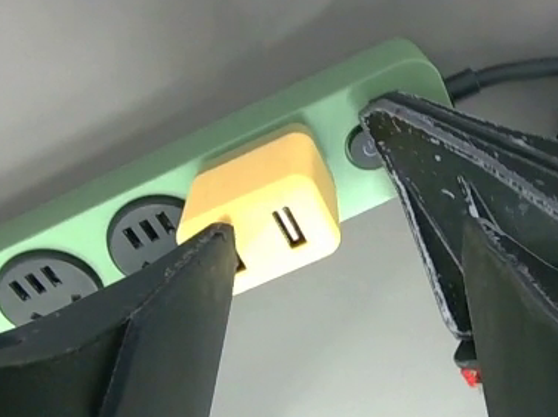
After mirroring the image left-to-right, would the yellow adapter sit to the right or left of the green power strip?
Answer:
Left.
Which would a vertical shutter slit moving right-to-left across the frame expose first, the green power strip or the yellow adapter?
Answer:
The yellow adapter.
